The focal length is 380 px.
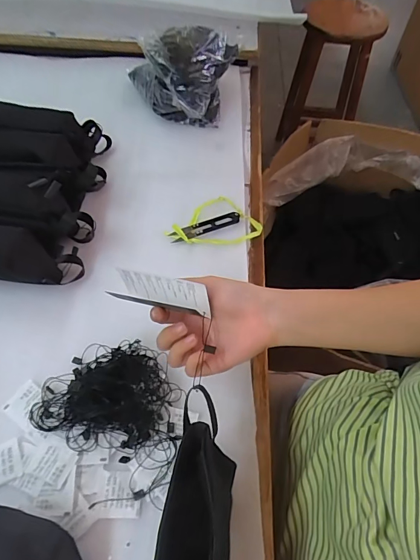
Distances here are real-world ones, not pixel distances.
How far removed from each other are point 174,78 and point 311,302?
1.450 feet

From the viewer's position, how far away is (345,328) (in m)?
0.348

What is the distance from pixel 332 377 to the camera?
1.580 ft

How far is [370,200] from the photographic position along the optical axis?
3.530ft

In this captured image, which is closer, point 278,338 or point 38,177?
point 278,338

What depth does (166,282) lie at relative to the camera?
35.4 cm

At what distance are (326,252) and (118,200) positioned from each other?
664mm

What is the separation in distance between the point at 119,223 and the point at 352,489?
1.399ft

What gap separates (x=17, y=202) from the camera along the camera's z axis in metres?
0.460

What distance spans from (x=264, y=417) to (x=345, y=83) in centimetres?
160.8

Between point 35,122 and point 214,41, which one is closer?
point 35,122

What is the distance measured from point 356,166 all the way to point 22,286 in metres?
0.915

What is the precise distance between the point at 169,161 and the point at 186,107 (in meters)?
0.098

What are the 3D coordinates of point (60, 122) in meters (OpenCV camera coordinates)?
(-0.210, -0.221, 0.545)

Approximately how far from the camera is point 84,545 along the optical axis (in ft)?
1.114

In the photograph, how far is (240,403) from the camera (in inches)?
16.33

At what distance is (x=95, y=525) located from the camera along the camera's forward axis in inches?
13.72

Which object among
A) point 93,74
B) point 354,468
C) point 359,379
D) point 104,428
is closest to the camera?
point 354,468

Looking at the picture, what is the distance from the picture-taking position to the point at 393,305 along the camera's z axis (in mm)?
353

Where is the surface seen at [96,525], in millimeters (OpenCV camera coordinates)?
(-103, 224, 349)

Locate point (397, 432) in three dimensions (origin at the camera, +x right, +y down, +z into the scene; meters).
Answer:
(0.151, 0.123, 0.304)

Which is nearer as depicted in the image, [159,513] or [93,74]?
[159,513]

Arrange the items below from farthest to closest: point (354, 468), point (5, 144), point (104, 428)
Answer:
point (5, 144) > point (104, 428) > point (354, 468)
